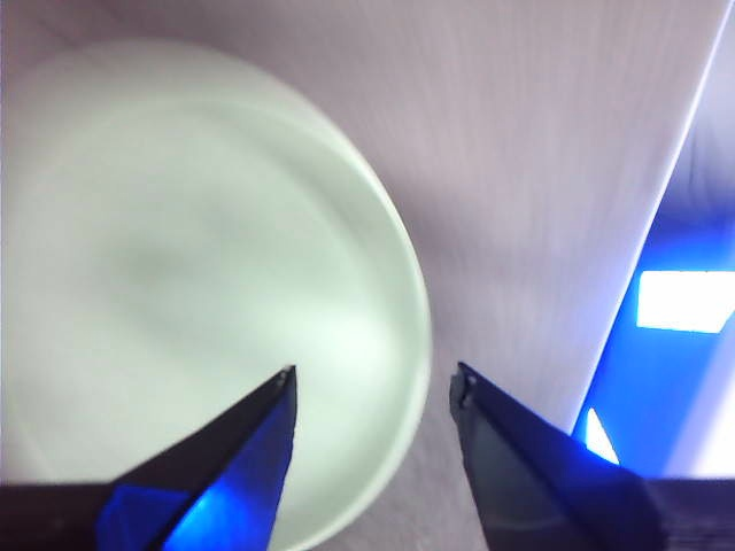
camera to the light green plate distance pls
approximately 8.7 inches
